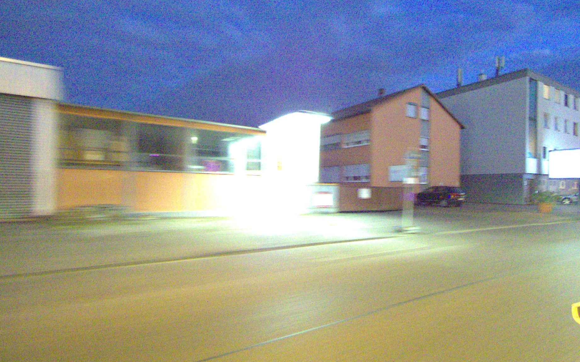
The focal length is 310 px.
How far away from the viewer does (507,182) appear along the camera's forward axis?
32.5 m

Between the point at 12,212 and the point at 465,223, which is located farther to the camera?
the point at 465,223

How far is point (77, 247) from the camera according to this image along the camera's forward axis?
7676 mm

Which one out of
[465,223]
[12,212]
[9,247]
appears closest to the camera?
[9,247]

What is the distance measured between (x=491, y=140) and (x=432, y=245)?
104ft

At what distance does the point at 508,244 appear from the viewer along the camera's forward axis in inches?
349

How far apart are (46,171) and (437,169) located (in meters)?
30.2

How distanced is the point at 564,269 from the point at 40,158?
15.7 metres

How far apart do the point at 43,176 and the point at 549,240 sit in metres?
17.5

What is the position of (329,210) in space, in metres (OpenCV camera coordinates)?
(2.36, 1.68, 18.32)

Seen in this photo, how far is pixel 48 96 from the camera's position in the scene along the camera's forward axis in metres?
11.5

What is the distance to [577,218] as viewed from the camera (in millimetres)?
18827

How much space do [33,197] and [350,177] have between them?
23345mm

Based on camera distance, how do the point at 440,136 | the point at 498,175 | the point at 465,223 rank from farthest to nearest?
the point at 498,175
the point at 440,136
the point at 465,223

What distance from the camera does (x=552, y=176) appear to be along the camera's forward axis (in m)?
31.3

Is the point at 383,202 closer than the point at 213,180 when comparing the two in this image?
No

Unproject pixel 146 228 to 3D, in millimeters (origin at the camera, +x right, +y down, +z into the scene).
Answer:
(-5099, 1615, 11000)

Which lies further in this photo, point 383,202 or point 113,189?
point 383,202

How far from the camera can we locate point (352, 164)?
28.1 metres

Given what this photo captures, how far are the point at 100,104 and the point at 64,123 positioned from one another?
1.88 metres

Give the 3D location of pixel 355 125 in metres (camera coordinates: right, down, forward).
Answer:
(5.84, -4.81, 27.74)

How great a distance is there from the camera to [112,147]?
1281 centimetres

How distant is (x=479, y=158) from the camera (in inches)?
1372
